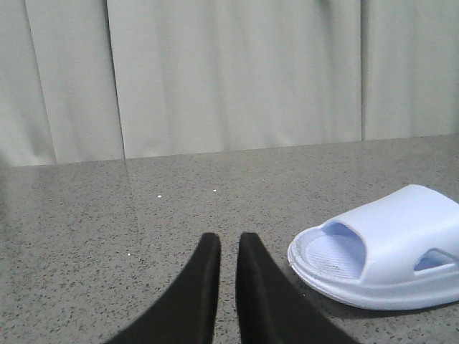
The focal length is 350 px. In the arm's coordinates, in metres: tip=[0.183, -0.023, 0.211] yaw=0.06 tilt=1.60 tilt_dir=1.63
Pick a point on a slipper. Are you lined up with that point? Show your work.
Slipper: at (386, 254)
Spot straight below the gripper: below the image
Offset right in the image ≈ 0.100 m
Offset up in the image ≈ 0.101 m
Image right, in the arm's axes = (cos(yaw), sin(yaw)) = (cos(0.06), sin(0.06)) = (0.998, 0.060)
Image up, in the arm's axes = (-sin(yaw), cos(yaw)) = (-0.060, 0.998)
Move = offset right · image right + offset up · image up = 0.100 · (0.998, 0.060) + 0.101 · (-0.060, 0.998) = (0.094, 0.107) m
Target = tip + move = (0.183, -0.023) + (0.094, 0.107) = (0.277, 0.084) m
Distance to move = √(0.094² + 0.107²) = 0.142 m
Lined up (within 0.02 m)? 0.142 ≥ 0.02, so no
